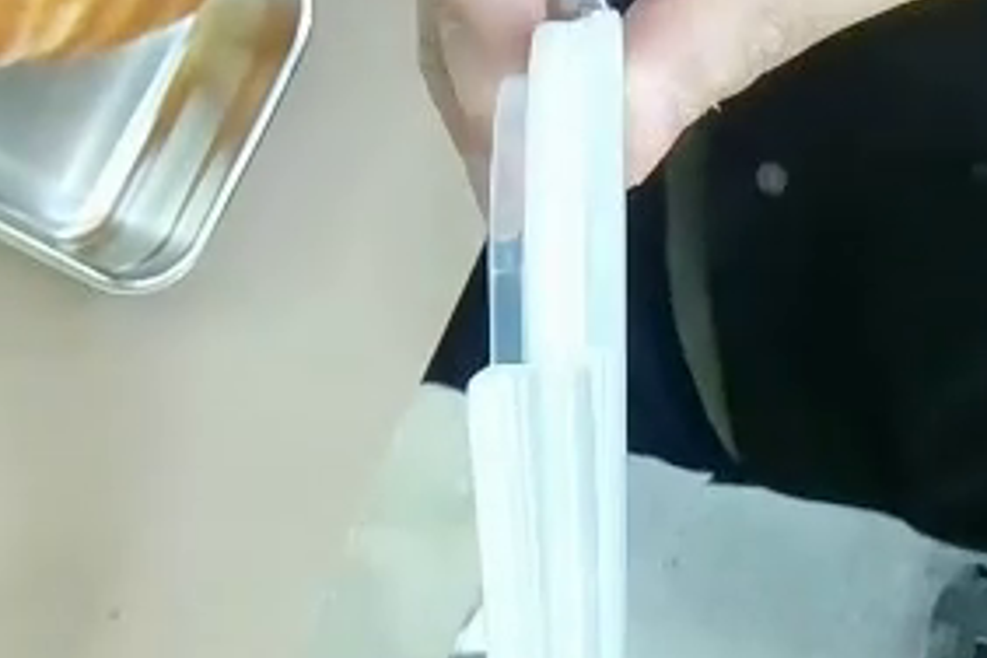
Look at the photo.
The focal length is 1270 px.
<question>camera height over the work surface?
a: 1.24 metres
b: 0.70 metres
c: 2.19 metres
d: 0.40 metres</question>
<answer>d</answer>
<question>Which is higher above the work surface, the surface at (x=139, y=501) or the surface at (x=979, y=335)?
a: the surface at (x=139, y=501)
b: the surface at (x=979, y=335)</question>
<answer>b</answer>
